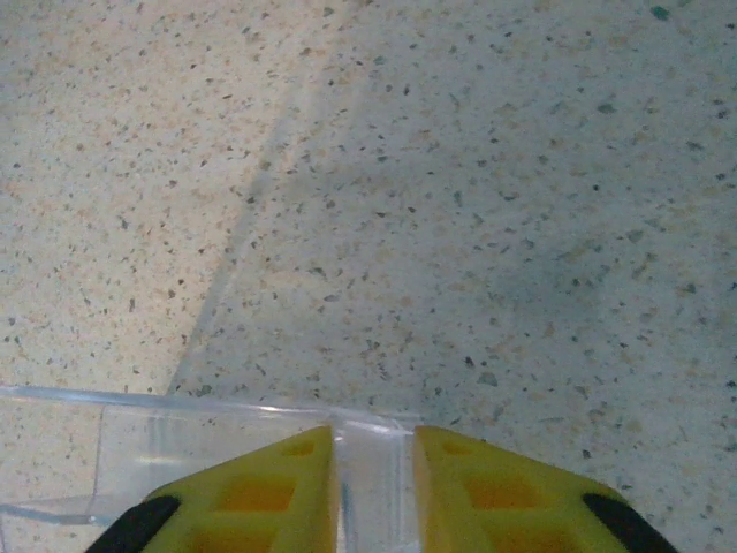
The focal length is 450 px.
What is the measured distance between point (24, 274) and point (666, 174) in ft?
0.804

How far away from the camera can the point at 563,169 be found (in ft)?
0.406

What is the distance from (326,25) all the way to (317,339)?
0.341ft

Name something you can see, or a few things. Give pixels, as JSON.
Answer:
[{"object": "clear plastic container", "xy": [174, 451]}]

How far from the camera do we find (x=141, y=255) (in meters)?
0.175

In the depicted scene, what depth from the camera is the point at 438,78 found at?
0.446ft

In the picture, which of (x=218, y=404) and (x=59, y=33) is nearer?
(x=218, y=404)

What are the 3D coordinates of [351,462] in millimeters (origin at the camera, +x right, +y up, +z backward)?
(-6, -57, -143)

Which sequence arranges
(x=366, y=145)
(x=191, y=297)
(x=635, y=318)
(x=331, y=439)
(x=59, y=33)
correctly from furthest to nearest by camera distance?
(x=59, y=33) → (x=191, y=297) → (x=366, y=145) → (x=635, y=318) → (x=331, y=439)

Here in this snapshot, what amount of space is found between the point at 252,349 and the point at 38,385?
0.368 ft

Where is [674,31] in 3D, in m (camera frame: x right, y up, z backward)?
(0.078, 0.064, -0.115)

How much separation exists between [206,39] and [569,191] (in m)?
0.139

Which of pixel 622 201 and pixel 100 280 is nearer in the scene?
pixel 622 201

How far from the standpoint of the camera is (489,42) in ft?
0.429

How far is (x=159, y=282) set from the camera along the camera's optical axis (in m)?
0.172

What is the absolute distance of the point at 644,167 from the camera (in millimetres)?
117

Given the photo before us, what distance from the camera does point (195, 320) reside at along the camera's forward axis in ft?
0.544

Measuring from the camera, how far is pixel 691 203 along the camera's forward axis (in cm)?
11.4
